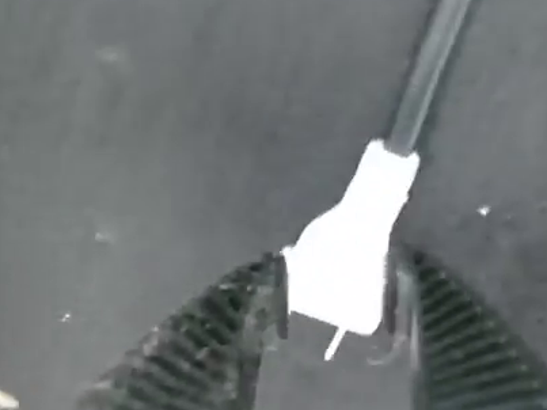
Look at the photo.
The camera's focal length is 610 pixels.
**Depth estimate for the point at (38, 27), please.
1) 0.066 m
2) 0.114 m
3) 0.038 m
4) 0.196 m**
2

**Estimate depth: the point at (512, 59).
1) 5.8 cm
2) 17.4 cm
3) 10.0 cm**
3

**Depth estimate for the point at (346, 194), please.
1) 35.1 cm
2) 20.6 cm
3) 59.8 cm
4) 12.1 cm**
4

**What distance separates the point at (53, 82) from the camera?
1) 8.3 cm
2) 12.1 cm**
2

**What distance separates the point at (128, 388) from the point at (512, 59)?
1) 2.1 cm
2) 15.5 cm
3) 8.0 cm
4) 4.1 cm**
3

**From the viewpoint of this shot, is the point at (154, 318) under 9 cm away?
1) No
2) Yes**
1

